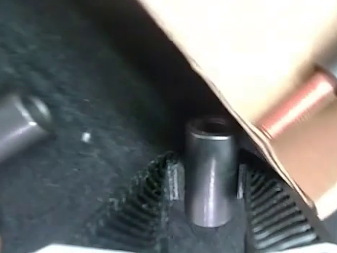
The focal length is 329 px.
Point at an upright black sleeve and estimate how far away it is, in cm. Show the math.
Pixel: (211, 147)
Edges: (211, 117), (211, 227)
Apparent size = 227 - 117 = 110 px
Real size ≈ 4.0 cm
Distance from the camera = focal length · real size / apparent size = 329 · 4.0 / 110 = 12.0 cm
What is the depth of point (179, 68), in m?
0.132
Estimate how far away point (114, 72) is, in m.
0.124
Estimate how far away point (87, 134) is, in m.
0.126
